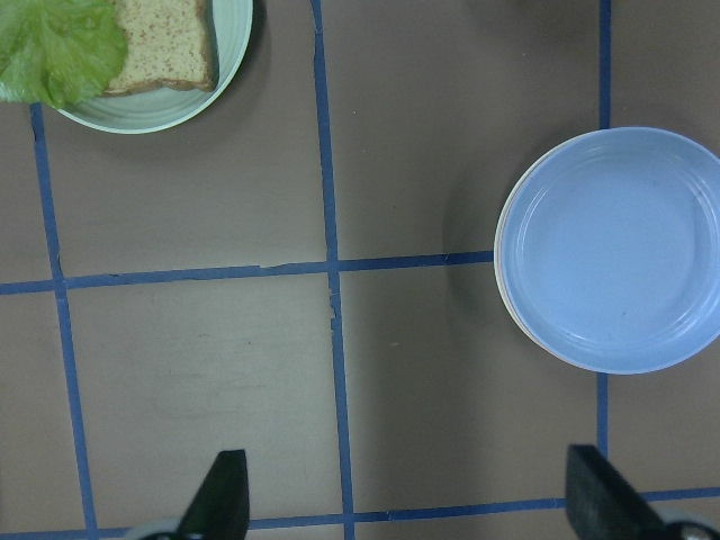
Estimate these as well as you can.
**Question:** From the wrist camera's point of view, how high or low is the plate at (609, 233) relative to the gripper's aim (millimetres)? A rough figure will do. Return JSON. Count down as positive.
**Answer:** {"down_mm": -57}

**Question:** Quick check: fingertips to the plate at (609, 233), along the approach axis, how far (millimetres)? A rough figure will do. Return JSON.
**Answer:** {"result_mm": 309}

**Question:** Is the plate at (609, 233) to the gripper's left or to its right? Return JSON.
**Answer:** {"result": "right"}

